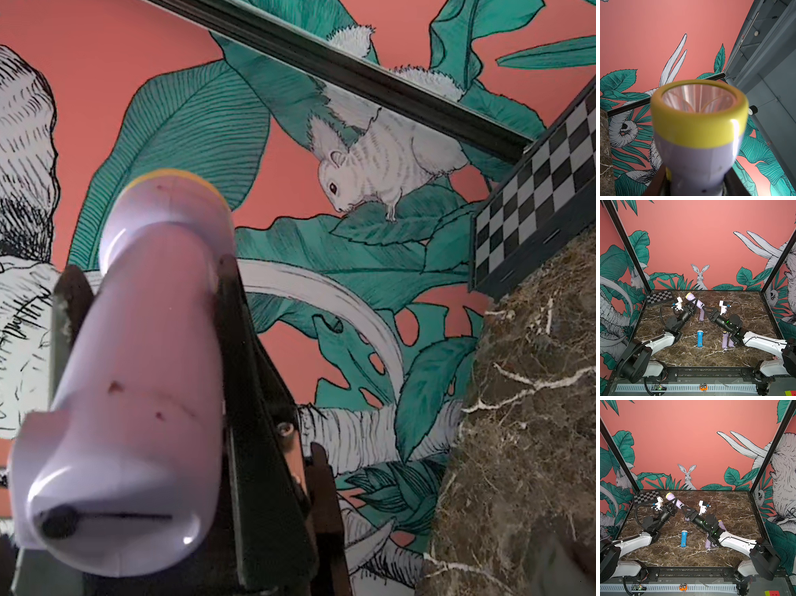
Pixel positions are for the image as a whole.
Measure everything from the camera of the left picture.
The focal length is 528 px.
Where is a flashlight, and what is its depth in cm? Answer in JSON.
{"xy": [145, 367], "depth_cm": 10.8}
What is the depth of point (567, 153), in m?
0.545
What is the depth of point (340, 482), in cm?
65.4
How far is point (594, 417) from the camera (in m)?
0.435
